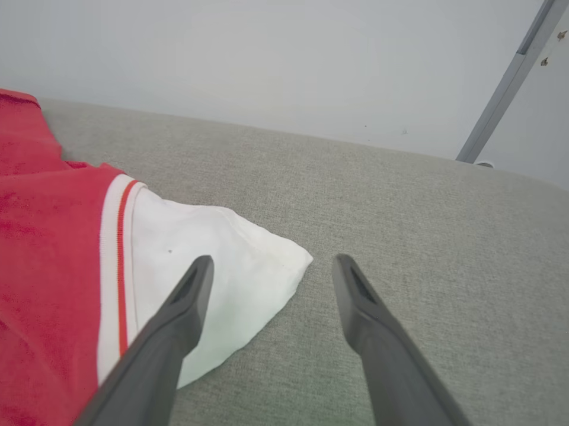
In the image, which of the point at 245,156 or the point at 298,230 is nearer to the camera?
the point at 298,230

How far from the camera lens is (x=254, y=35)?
1.311 ft

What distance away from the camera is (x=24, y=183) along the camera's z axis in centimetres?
17.3

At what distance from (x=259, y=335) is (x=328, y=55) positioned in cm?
38.7

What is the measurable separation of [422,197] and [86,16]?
506mm

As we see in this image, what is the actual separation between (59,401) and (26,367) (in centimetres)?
2.7

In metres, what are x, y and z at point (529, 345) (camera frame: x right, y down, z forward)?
(0.153, 0.083, 0.187)

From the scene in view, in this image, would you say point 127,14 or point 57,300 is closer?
point 57,300

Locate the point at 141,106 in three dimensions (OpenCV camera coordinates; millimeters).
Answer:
(-244, -182, 483)

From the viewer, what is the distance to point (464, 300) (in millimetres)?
203

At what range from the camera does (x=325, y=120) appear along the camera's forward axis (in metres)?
0.477

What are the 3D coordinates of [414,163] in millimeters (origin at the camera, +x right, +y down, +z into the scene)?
(138, -54, 321)

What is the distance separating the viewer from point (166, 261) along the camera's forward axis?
159 millimetres

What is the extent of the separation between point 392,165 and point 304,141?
0.095m

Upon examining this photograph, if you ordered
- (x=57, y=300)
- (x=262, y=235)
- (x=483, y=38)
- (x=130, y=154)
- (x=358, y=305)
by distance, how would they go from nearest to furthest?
(x=358, y=305) < (x=57, y=300) < (x=262, y=235) < (x=130, y=154) < (x=483, y=38)

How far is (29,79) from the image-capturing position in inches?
18.16

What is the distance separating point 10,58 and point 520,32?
2.497ft

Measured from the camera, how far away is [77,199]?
173mm

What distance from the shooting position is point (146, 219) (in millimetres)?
174

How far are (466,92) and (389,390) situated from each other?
1.614 ft

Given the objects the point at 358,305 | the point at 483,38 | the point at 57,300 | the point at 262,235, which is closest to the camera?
the point at 358,305

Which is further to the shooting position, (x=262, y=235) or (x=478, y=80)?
(x=478, y=80)

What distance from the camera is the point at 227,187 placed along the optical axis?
254 millimetres
